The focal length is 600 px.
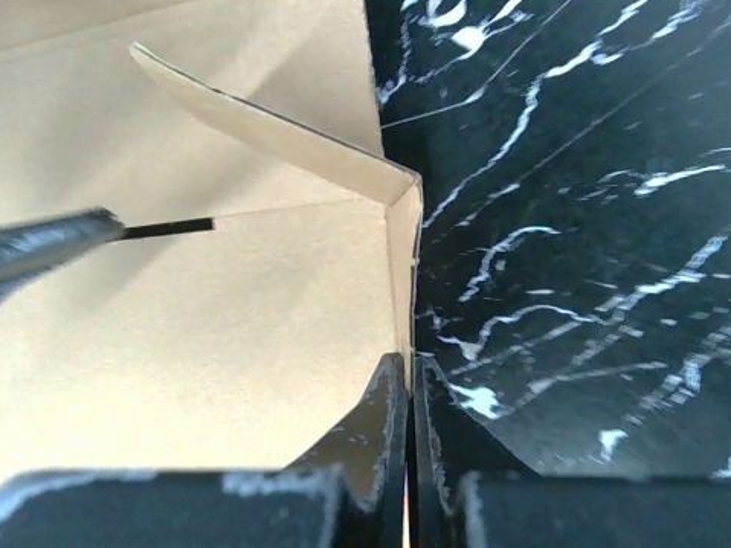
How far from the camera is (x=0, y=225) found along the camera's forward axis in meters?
0.216

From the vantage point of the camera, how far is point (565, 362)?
20.1 centimetres

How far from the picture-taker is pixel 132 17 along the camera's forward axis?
193 millimetres

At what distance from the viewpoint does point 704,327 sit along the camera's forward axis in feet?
0.629

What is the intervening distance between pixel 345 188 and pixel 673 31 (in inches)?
4.73

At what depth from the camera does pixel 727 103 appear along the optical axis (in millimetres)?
187

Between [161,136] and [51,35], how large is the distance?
0.164ft

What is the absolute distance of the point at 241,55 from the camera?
0.609ft

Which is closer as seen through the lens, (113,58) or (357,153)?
(357,153)

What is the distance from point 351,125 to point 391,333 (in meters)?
0.063

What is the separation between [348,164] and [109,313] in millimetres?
97

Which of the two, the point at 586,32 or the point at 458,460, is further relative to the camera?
the point at 586,32

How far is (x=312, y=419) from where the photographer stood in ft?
0.609

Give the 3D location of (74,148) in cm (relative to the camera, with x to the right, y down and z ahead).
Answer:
(-9.4, -4.1, 20.3)

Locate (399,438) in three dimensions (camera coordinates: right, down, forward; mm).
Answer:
(5, 26, 92)

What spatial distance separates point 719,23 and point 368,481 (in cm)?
19.4

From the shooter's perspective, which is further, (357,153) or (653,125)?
(653,125)

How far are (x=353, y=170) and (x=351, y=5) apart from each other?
52mm

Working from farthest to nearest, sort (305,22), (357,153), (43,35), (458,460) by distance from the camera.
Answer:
(43,35)
(305,22)
(357,153)
(458,460)

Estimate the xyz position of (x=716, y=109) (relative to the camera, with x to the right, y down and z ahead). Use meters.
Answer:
(0.115, -0.054, 0.188)

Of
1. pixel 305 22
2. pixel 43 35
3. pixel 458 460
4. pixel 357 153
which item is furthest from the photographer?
pixel 43 35

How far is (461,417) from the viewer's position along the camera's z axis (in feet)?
0.327

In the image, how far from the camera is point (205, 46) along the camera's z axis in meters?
0.188
